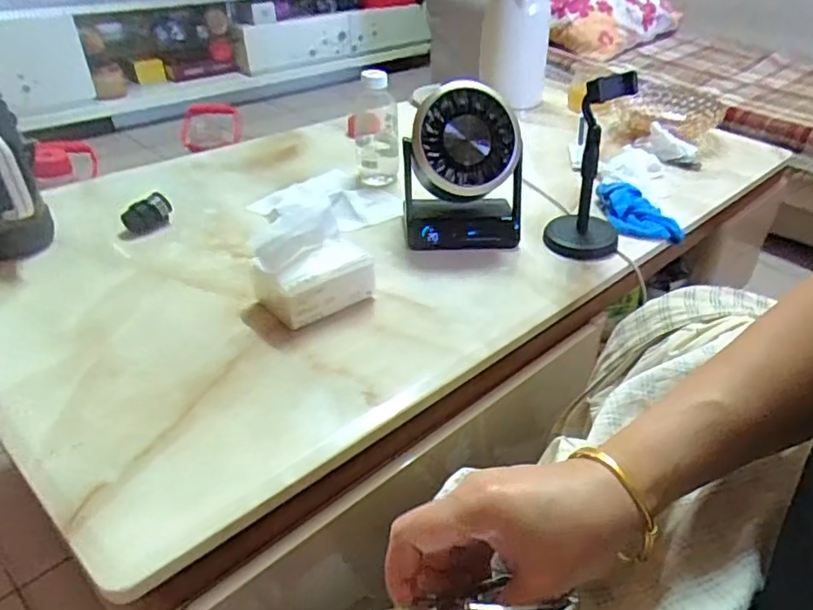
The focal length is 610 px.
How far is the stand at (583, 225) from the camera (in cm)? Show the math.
Edges: (603, 76), (577, 260)
True size ≈ 25.9 cm
Size in pixels = √((603 − 577)² + (260 − 76)²) = 186 px
Distance from the camera = focal length × true size ÷ size in pixels = 610 × 25.9 ÷ 186 = 84.9 cm
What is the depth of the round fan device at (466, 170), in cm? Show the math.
Edges: (462, 80), (462, 249)
True size ≈ 23.3 cm
Size in pixels = 249 − 80 = 169 px
Distance from the camera = focal length × true size ÷ size in pixels = 610 × 23.3 ÷ 169 = 84.1 cm
